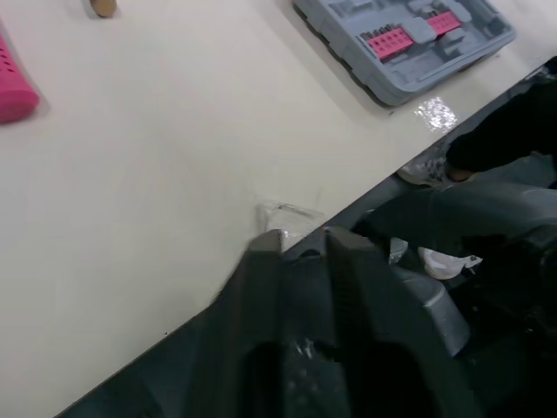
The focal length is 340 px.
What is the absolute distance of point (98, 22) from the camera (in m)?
0.190

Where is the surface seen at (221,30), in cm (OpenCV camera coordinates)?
(-3.5, -11.7, 21.5)

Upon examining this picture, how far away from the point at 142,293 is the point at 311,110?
14.3 cm

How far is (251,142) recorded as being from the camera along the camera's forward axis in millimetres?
191

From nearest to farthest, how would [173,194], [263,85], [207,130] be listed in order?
[173,194] → [207,130] → [263,85]

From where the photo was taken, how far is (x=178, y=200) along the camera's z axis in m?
0.164

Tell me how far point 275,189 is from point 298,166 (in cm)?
2.2

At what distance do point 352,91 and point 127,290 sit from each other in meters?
0.185

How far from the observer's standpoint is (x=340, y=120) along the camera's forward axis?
0.218 meters

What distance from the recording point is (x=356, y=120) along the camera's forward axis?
222 millimetres

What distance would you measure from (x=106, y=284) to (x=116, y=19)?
0.504 feet

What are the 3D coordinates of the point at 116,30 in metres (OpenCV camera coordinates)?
(-0.091, -0.104, 0.192)

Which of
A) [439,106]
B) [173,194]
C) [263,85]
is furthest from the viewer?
[439,106]

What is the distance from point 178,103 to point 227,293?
14.2 centimetres

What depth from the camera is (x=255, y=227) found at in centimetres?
17.2

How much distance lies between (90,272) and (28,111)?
8.0 cm

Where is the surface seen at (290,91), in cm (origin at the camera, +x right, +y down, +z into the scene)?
(0.9, -7.6, 21.3)

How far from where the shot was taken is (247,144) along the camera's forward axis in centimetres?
18.9

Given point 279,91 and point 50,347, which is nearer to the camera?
point 50,347

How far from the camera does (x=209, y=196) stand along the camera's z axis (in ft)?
0.558

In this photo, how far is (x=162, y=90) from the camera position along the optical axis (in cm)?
18.6

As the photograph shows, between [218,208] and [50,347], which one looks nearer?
[50,347]

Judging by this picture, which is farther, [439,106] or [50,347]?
[439,106]
